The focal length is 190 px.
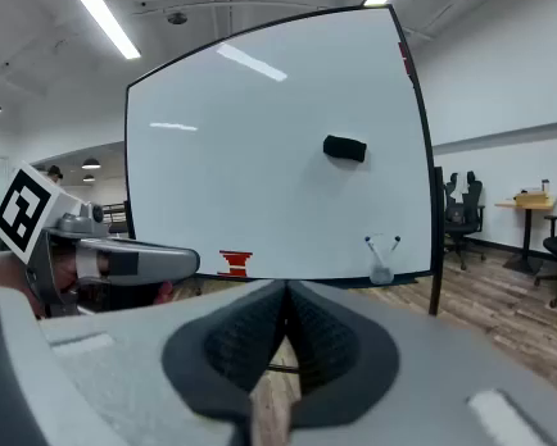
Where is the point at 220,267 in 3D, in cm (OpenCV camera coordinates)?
(-21.5, 16.7, 71.3)

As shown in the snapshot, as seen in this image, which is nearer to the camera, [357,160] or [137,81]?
[357,160]

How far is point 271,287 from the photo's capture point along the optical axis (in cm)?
11.1

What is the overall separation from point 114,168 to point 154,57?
2230 mm

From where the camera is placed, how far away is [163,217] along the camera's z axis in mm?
748

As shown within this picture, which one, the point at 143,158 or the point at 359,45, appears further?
the point at 143,158

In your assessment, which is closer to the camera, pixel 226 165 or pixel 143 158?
pixel 226 165

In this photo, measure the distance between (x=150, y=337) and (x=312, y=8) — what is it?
324.2 centimetres

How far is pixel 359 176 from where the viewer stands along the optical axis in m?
0.511

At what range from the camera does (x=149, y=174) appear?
0.730 meters

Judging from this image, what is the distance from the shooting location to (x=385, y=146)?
0.472m

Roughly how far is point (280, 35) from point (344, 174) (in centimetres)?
53.3

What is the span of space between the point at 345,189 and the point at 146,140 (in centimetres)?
83.2

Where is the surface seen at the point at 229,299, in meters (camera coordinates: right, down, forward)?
(-0.023, 0.036, 0.088)

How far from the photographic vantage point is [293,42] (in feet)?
1.515

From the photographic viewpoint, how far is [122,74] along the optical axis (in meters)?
2.270

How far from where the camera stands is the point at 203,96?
588 millimetres

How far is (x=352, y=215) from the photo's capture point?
543mm

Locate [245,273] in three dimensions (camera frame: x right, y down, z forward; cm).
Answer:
(-11.5, 18.0, 68.7)

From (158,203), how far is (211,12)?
2.846 m

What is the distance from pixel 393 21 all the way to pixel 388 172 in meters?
0.526
